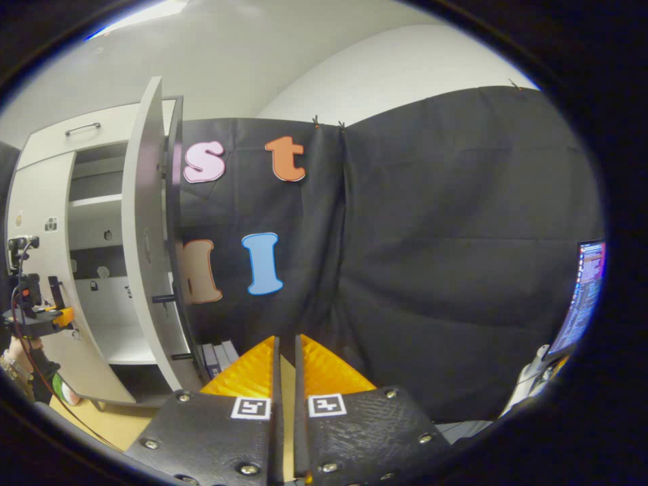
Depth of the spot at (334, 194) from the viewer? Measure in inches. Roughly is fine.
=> Roughly 37 in.
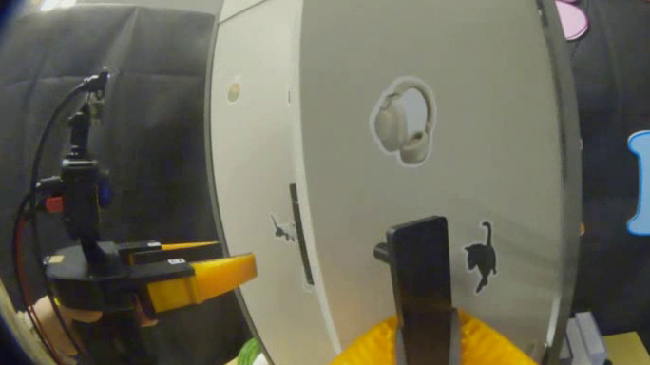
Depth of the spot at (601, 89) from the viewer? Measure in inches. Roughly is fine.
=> Roughly 17 in.
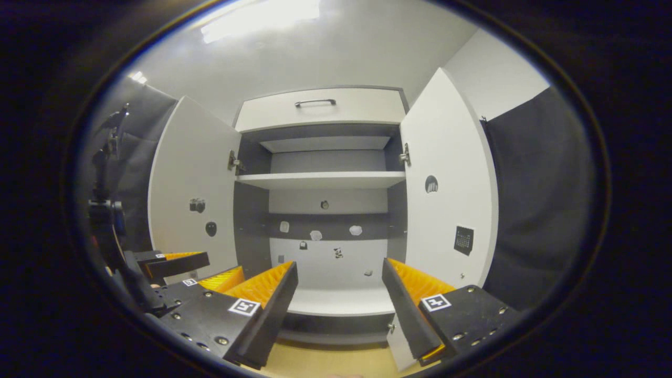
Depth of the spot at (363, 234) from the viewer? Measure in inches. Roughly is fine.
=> Roughly 23 in.
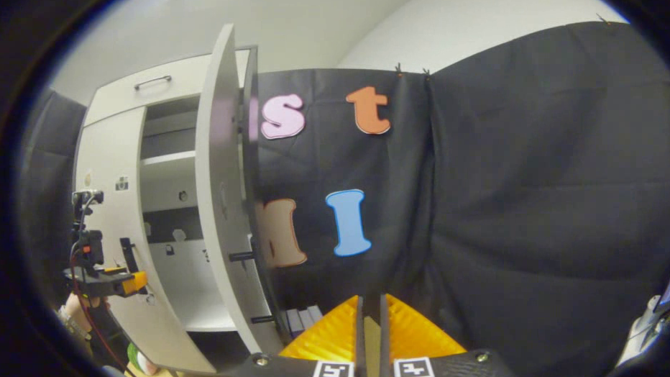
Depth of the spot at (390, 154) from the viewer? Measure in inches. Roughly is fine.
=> Roughly 35 in.
